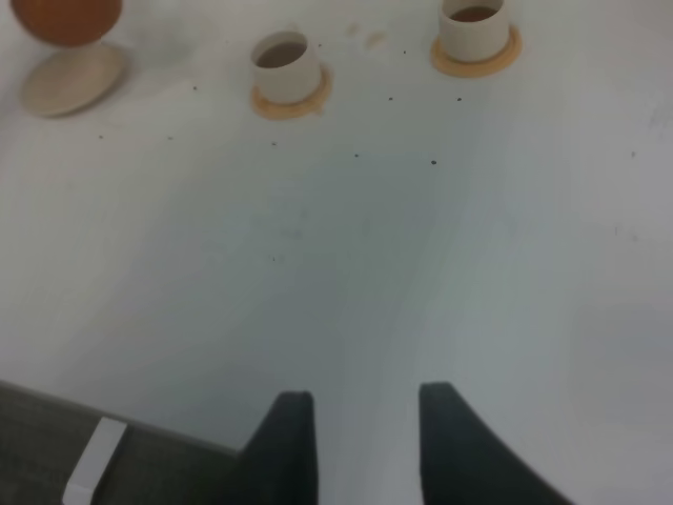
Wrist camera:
Which has the lower depth value, pixel (x=170, y=24) or pixel (x=453, y=74)? Use a full sentence.
Of pixel (x=170, y=24) and pixel (x=453, y=74), the lower depth value goes to pixel (x=453, y=74).

distance camera pixel (x=323, y=116)
Use a full sentence.
Seen from the camera, pixel (x=323, y=116) lies at a depth of 53.7 centimeters.

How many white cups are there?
There are two white cups.

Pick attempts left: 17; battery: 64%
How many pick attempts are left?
There are 17 pick attempts left.

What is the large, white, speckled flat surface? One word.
Table

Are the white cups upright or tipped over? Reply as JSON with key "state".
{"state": "upright"}

Work out how much farther pixel (x=331, y=22) lies from the camera than pixel (x=497, y=484) does. Use a full sentence.
Taking pixel (x=497, y=484) as the reference, pixel (x=331, y=22) is farther away by 52.9 centimeters.

If I'm looking through this camera, how far away is the teacups at (x=285, y=65)? Use a full sentence.
In camera coordinates, the teacups at (x=285, y=65) have a depth of 52.4 centimeters.

